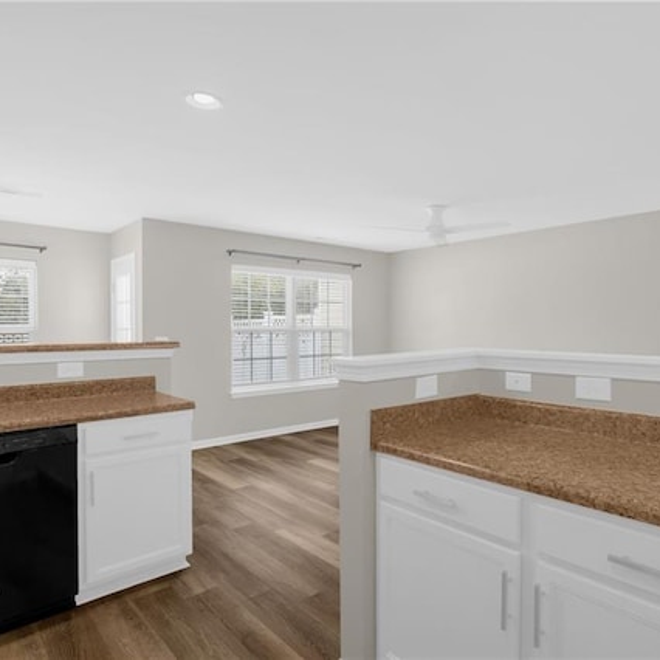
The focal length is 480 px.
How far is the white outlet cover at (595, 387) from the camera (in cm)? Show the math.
Edges: (575, 388), (611, 390)
True span ≈ 13.8 cm
Span in the image = √((611 - 575)² + (390 - 388)²) = 36 px
Distance from the camera = focal length · true span / span in the image = 480 · 13.8 / 36 = 184.0 cm
